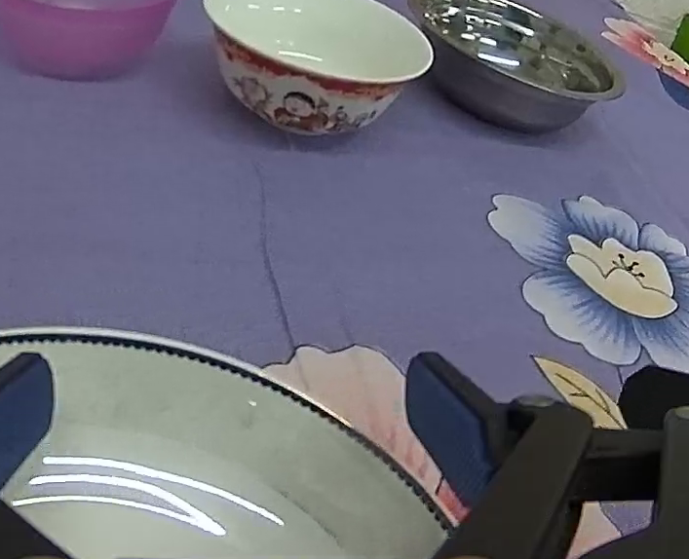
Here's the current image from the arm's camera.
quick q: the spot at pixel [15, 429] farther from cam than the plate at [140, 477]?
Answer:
Nope.
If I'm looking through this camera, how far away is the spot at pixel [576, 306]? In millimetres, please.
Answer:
314 mm.
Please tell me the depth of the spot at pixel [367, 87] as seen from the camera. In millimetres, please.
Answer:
305 mm.
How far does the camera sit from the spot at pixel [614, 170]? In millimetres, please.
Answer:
427 mm.
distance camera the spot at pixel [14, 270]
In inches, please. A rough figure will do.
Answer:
9 in.
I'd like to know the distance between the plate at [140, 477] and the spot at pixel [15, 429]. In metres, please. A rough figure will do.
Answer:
0.07 m.
